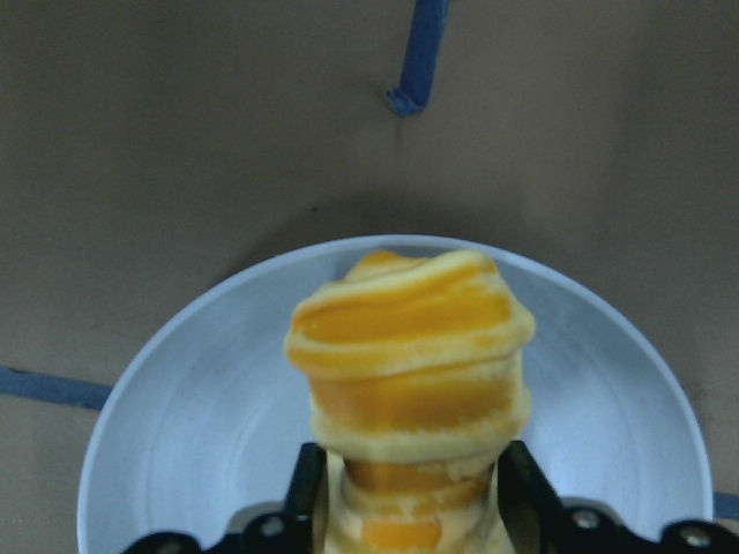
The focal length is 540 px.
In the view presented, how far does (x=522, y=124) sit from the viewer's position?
172 mm

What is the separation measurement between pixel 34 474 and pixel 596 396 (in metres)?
0.201

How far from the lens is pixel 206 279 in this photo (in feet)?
0.594

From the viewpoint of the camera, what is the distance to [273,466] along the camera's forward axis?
19.0cm

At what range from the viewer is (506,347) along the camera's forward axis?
0.417 feet

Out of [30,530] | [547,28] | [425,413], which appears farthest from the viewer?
[30,530]

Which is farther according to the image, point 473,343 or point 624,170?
point 624,170

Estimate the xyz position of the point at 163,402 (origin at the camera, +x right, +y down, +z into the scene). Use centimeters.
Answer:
(-6.7, 4.1, 17.4)

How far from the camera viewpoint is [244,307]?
0.535 feet

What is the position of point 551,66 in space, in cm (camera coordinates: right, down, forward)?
(5.6, -6.6, 16.9)

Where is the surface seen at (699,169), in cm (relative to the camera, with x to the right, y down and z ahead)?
(10.7, -3.5, 17.5)

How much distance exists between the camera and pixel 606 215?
6.98 inches

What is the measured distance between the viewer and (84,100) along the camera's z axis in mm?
170

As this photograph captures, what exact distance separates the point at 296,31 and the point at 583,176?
10.2 centimetres

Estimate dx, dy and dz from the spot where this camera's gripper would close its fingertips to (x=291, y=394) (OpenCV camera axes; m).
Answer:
(-0.039, -0.017, 0.025)

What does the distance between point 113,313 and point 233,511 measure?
82mm

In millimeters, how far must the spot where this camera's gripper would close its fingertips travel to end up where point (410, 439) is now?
44

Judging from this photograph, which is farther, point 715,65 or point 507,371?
point 715,65

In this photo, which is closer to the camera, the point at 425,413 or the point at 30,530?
the point at 425,413

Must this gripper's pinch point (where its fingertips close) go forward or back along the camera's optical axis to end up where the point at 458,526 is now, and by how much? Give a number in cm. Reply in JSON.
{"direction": "back", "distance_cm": 3.1}

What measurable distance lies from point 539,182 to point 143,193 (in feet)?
0.424

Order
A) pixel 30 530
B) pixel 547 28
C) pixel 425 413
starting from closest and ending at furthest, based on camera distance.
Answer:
pixel 425 413 < pixel 547 28 < pixel 30 530

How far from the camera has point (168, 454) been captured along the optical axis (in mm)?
182

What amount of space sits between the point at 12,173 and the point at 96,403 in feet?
0.270

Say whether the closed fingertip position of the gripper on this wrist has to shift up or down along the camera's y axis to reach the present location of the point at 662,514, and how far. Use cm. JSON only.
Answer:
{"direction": "down", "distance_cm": 2.2}

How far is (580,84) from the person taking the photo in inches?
6.68
